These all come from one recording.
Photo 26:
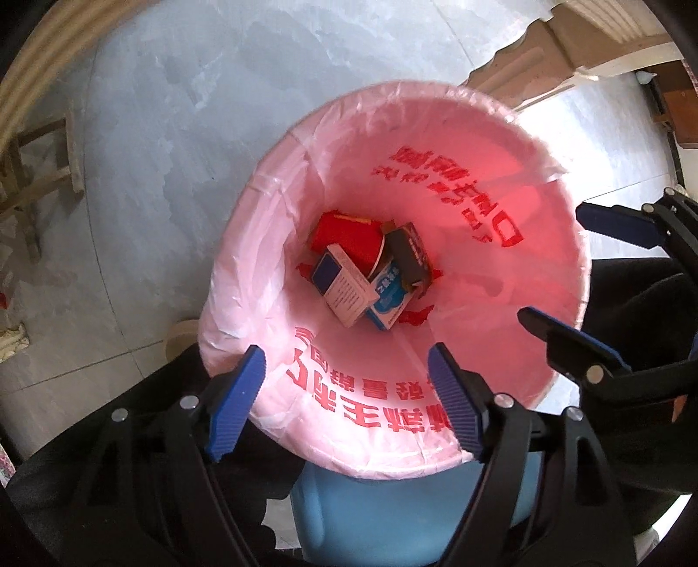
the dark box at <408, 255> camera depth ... 34.1 centimetres
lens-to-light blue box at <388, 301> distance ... 34.4 centimetres
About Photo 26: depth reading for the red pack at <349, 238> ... 33.3 centimetres
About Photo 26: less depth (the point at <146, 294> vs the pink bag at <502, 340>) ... the pink bag at <502, 340>
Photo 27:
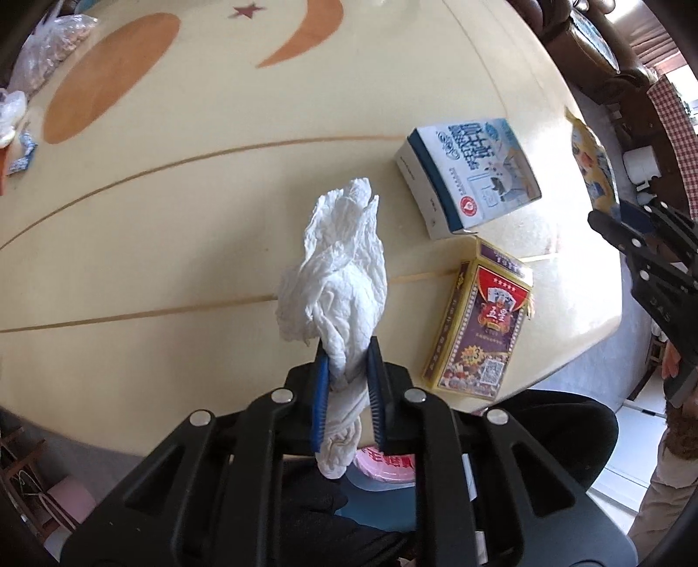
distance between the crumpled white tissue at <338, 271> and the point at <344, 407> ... 6.3 centimetres
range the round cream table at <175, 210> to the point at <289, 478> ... 34.1 centimetres
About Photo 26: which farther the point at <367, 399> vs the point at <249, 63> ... the point at <249, 63>
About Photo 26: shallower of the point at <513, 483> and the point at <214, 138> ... the point at <513, 483>
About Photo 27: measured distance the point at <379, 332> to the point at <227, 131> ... 17.2 centimetres
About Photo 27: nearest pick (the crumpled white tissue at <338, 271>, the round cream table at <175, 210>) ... the crumpled white tissue
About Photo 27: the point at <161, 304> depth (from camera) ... 14.5 centimetres
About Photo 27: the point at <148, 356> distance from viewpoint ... 14.2 centimetres
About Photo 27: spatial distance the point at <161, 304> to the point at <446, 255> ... 19.8 centimetres
